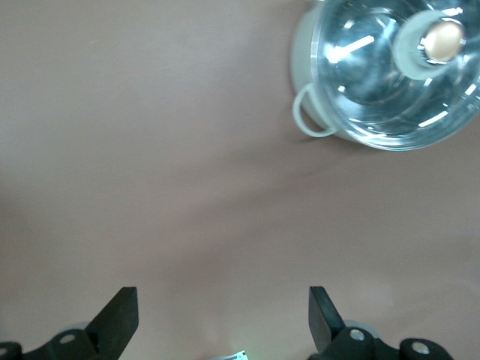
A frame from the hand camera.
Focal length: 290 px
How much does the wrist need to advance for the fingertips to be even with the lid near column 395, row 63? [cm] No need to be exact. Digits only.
19
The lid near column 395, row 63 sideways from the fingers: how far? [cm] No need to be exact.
19 to the right
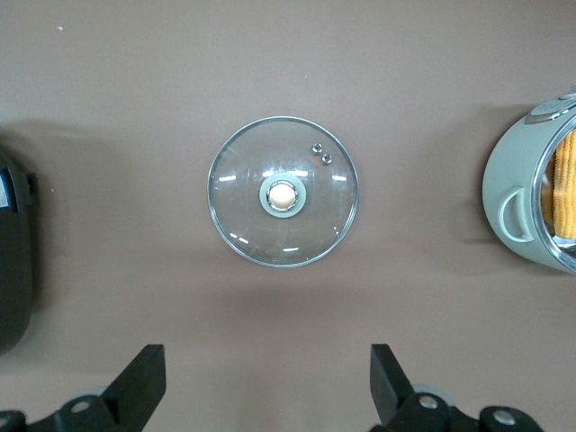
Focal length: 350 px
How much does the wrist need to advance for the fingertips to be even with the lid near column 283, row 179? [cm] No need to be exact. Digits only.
38
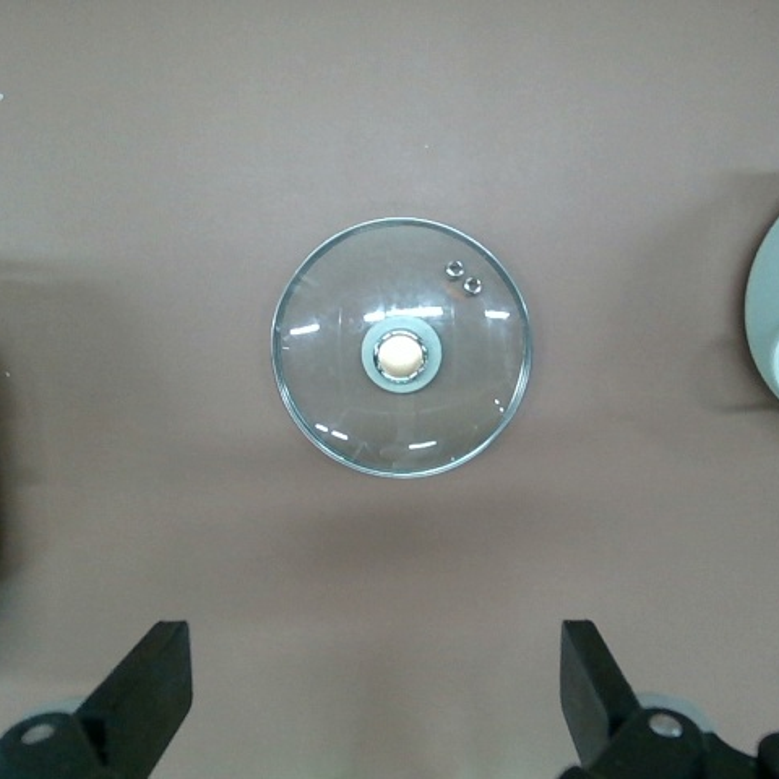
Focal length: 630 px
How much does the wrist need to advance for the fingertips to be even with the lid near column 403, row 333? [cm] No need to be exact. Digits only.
39
